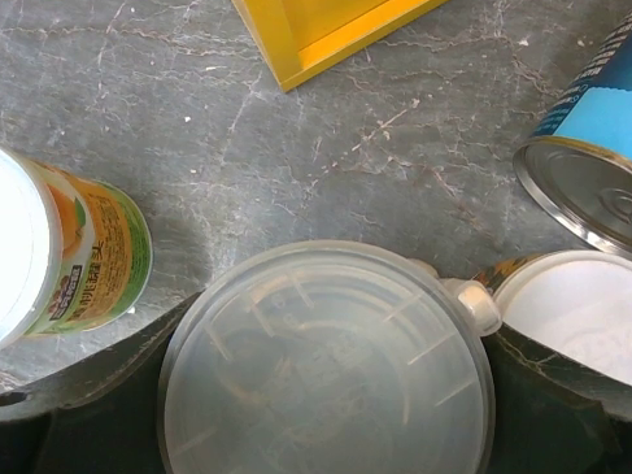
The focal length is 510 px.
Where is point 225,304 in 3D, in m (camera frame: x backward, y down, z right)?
(-0.098, 0.013, -0.017)

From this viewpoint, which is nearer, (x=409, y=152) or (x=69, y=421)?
(x=69, y=421)

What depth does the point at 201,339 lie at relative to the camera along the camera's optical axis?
0.10m

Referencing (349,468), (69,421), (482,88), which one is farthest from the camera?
(482,88)

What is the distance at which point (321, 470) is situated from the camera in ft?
0.31

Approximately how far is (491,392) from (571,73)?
197mm

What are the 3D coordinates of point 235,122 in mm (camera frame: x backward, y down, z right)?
(-249, -55, -39)

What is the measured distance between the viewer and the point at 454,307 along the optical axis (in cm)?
9.6

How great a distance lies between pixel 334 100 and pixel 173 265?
11.1 cm

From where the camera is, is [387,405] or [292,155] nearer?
[387,405]

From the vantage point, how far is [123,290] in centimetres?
22.5

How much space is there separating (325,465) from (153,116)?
20.5 centimetres

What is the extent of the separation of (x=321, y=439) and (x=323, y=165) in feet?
0.54

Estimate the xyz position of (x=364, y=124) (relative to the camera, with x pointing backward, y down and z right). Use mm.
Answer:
(-243, -54, 23)

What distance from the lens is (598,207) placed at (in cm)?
20.4

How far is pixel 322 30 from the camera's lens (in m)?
0.23

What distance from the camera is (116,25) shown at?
0.848 ft

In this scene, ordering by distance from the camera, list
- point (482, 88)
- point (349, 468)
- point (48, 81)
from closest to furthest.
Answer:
point (349, 468) → point (482, 88) → point (48, 81)

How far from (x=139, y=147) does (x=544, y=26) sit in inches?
8.01

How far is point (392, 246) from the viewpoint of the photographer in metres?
0.24

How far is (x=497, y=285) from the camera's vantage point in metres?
0.19

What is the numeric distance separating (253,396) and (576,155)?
138 millimetres

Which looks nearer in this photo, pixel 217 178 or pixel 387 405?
pixel 387 405
